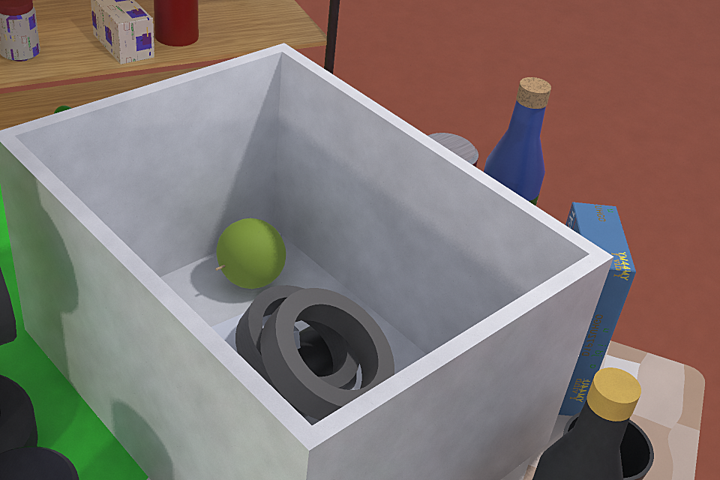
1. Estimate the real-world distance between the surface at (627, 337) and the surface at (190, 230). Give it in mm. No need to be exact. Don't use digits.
One thousand three hundred sixty-four millimetres
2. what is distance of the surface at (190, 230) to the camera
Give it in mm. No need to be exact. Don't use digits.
Nine hundred fifty-six millimetres
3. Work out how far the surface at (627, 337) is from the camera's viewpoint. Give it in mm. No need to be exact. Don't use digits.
Two thousand sixty-five millimetres
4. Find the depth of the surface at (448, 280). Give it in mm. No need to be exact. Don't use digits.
Eight hundred forty-eight millimetres
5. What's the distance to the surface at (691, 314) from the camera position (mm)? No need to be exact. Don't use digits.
Two thousand one hundred forty-eight millimetres
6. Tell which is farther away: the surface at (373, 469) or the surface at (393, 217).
The surface at (393, 217)
